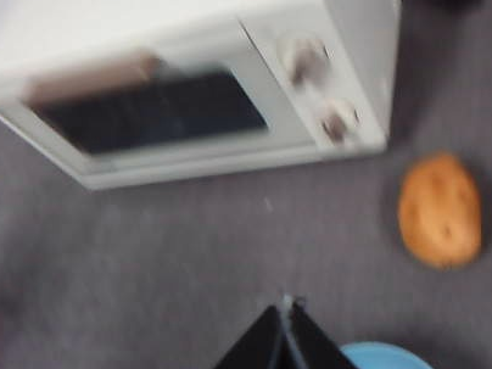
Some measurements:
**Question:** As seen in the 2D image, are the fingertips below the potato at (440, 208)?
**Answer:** Yes.

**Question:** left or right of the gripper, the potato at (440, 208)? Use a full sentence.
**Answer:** To grasp the potato at (440, 208), the jaws have to slide right.

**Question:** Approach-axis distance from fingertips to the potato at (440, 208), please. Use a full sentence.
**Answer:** The approach depth from the fingertips to the potato at (440, 208) is about 266 millimeters.

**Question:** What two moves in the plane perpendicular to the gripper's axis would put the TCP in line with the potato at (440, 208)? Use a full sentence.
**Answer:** The alignment correction needed for the potato at (440, 208) in the gripper's own frame is 115 millimeters right and 73 millimeters down.

